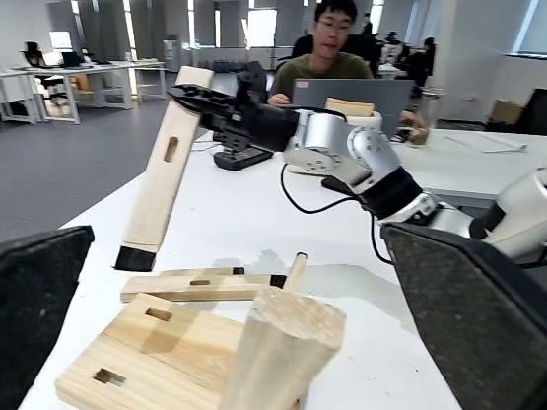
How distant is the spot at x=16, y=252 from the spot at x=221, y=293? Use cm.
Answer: 35.8cm
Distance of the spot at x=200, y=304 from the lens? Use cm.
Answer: 39.7cm
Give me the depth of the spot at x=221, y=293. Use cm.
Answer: 40.2cm
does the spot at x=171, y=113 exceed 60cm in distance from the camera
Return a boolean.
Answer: false
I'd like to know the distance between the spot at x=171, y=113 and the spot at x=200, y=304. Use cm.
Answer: 24.6cm
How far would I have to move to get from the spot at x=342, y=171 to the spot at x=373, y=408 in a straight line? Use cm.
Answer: 26.0cm
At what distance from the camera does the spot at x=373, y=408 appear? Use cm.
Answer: 28.9cm
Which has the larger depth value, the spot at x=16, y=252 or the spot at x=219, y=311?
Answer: the spot at x=219, y=311
